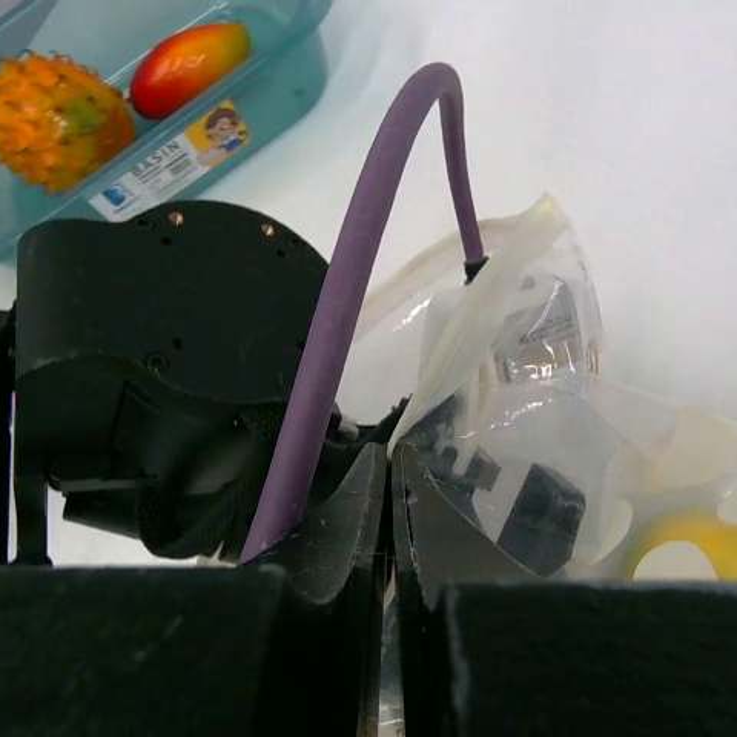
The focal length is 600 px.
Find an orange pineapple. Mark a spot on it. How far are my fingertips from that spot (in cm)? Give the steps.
Where the fingertips would meet: at (390, 455), depth ≈ 14.9 cm
Orange pineapple: at (45, 114), depth ≈ 43.5 cm
Forward = object depth - fingertip depth = 43.5 - 14.9 = 28.6 cm
Right of the fingertips ≈ -25.9 cm
Down from the fingertips ≈ -21.0 cm
Distance = √(forward² + right² + down²) = √(28.6² + (-25.9)² + (-21.0)²) = 43.9 cm
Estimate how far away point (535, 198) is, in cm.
40.5
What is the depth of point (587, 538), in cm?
31.6
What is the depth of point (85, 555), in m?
0.396
